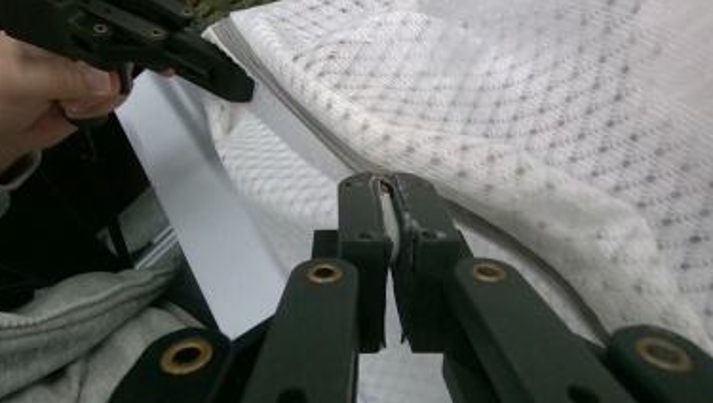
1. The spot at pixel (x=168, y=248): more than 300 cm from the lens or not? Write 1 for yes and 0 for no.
0
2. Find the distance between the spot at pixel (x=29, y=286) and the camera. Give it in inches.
17.0 in
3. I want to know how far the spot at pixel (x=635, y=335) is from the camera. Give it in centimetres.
5.9 cm
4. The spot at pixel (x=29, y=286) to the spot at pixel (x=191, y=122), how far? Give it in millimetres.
249 mm
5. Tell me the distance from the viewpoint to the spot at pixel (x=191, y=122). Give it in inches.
15.6 in
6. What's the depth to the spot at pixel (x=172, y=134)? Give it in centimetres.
40.1 cm
